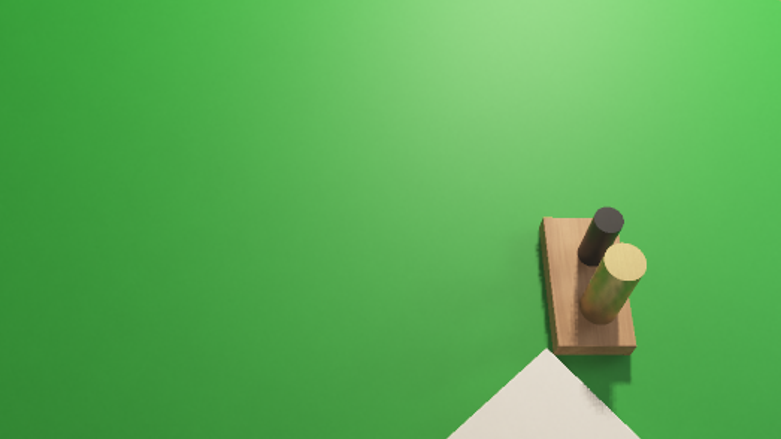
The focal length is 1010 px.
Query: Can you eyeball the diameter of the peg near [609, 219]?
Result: 2.0 cm
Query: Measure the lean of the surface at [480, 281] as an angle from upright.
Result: 90 deg
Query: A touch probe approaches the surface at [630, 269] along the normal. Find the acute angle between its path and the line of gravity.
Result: 0 deg
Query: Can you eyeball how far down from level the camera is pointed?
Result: 61 deg
